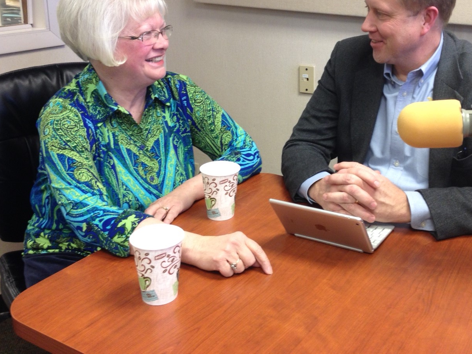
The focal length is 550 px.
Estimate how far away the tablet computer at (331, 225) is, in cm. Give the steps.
Edges: (269, 201), (393, 229)
Real span ≈ 26.1 cm
Apparent span = √((393 − 269)² + (229 − 201)²) = 127 px
Distance from the camera = focal length × real span / apparent span = 550 × 26.1 / 127 = 113.0 cm
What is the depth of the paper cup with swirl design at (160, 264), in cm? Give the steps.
Edges: (159, 223), (149, 305)
Real span ≈ 14.1 cm
Apparent span = √((159 − 149)² + (305 − 223)²) = 83 px
Distance from the camera = focal length × real span / apparent span = 550 × 14.1 / 83 = 93.4 cm
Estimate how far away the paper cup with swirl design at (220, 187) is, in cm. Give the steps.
Edges: (219, 160), (219, 220)
Real span ≈ 13.8 cm
Apparent span = 220 − 160 = 60 px
Distance from the camera = focal length × real span / apparent span = 550 × 13.8 / 60 = 126.5 cm
